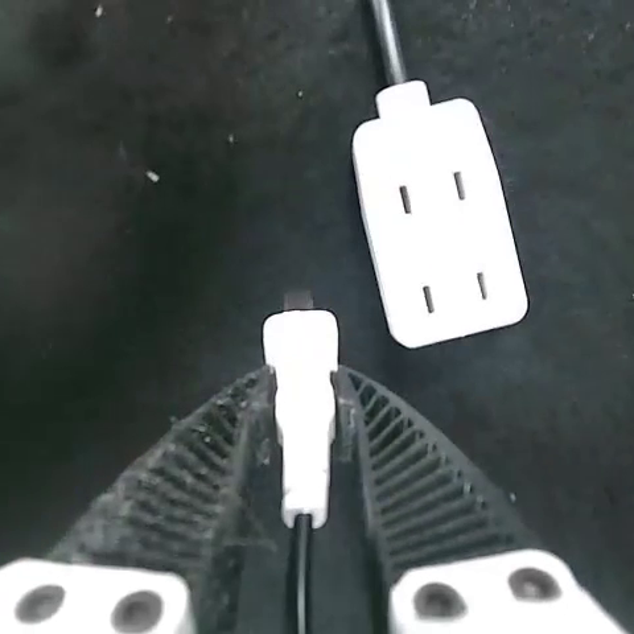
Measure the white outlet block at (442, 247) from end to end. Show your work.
Actual size ≈ 5.8 cm
Edge pixels: (404, 84), (463, 336)
Size in the image = √((463 − 404)² + (336 − 84)²) = 259 px
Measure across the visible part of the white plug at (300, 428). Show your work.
Actual size ≈ 4.0 cm
Edge pixels: (300, 311), (300, 513)
Size in the image = 513 − 311 = 202 px
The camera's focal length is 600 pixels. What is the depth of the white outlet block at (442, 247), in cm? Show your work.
Depth = focal length × actual size / size in the image = 600 × 5.8 / 259 = 13.4 cm
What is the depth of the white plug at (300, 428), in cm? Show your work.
Depth = focal length × actual size / size in the image = 600 × 4.0 / 202 = 11.9 cm
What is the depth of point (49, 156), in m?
0.144
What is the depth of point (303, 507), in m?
0.108
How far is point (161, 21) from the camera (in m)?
0.142
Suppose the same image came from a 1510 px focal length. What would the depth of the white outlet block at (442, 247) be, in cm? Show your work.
Depth = focal length × actual size / size in the image = 1510 × 5.8 / 259 = 33.8 cm
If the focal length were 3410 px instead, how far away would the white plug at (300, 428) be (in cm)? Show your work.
Depth = focal length × actual size / size in the image = 3410 × 4.0 / 202 = 67.5 cm
